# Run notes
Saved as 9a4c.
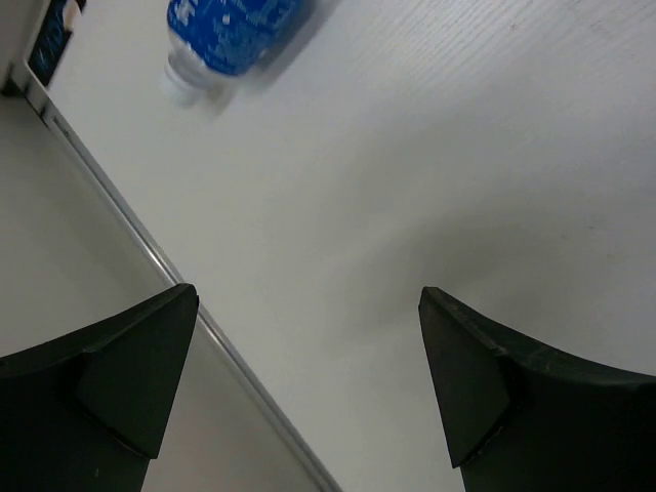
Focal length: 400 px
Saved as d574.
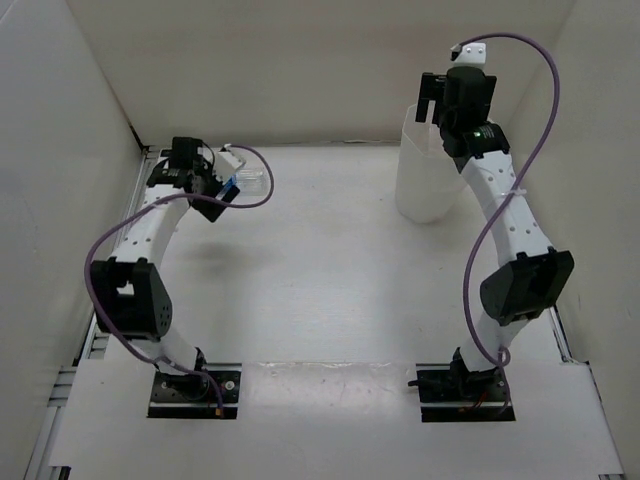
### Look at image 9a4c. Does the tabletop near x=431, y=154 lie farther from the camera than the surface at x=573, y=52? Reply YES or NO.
YES

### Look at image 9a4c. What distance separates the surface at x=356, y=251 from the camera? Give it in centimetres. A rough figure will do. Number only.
31

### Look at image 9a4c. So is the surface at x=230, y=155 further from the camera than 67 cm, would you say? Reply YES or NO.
NO

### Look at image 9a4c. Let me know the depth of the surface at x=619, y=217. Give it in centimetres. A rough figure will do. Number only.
23

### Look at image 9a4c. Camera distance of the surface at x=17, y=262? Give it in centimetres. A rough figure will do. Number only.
38

